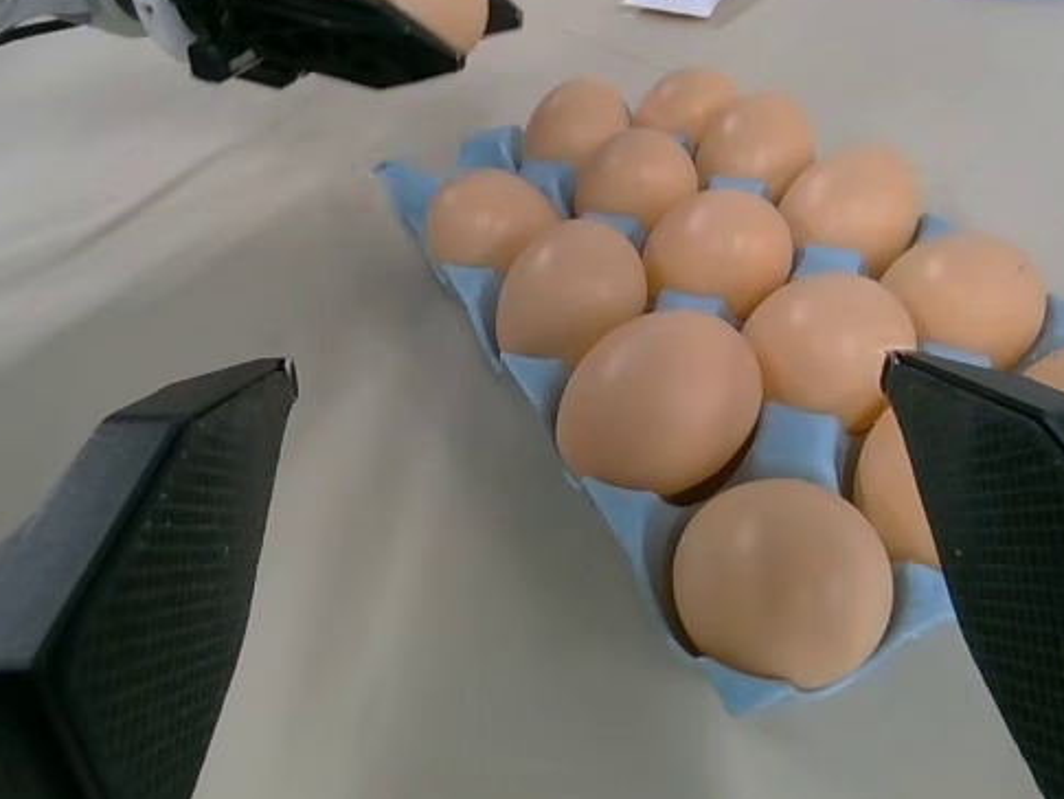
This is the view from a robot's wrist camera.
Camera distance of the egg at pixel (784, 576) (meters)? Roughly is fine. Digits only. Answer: 0.16
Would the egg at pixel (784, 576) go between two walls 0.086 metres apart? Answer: Yes
